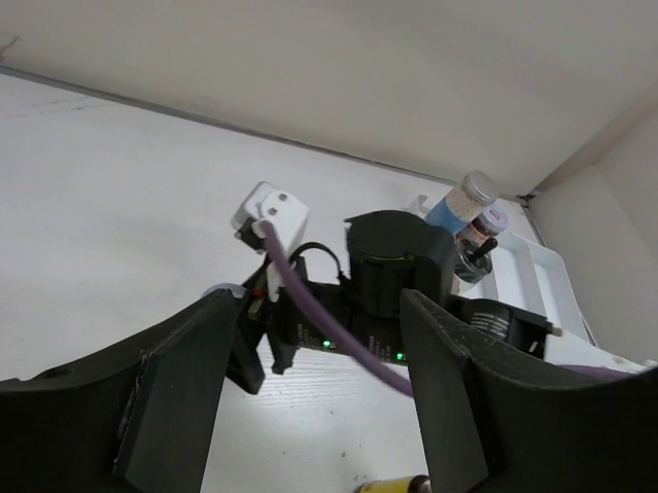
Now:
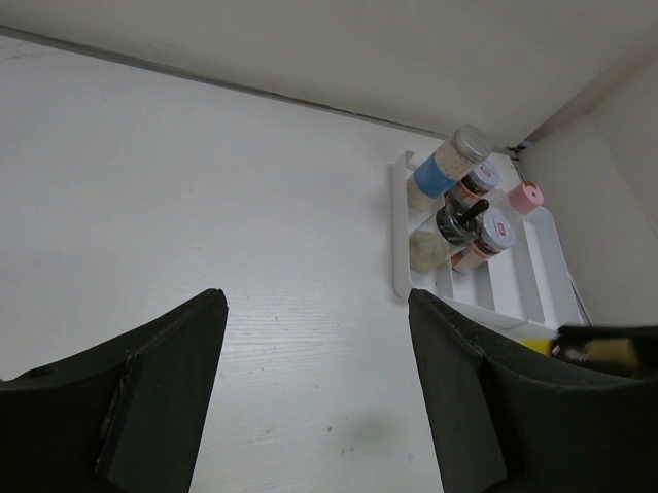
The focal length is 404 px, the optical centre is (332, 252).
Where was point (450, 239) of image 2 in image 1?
[461, 275]
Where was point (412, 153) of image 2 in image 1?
[425, 197]
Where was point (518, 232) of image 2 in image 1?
[528, 272]
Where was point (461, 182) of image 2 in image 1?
[472, 224]
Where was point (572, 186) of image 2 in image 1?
[581, 232]
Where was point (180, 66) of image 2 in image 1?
[216, 116]
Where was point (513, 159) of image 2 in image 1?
[523, 206]
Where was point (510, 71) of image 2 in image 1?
[516, 124]
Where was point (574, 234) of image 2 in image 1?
[585, 278]
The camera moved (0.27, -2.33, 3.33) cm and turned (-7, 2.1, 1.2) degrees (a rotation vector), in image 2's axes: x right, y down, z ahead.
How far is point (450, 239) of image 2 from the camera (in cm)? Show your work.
Same point in image 1: (461, 275)
Lens distortion: small
With the camera's turn undone = (461, 275) rotated by (7, -2.1, -1.2) degrees = (445, 223)
Shift in y = 223 − 239 = -16 px
Pixels from centre = 223 − 252 = -29 px
Depth = (focal length × move down − pixels from centre × move ahead) / shift = (404 × (-2.33) − (-29) × 3.33) / (-16) = (-941.32 − (-96.57)) / (-16) = -844.75 / (-16) = 52.8 cm
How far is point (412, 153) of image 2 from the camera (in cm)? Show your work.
Same point in image 1: (425, 197)
Lens distortion: small
With the camera's turn undone = (425, 197) rotated by (7, -2.1, -1.2) degrees = (410, 144)
Shift in y = 144 − 153 = -9 px, too small to triangulate
Estimated depth ≈ 67.7 cm
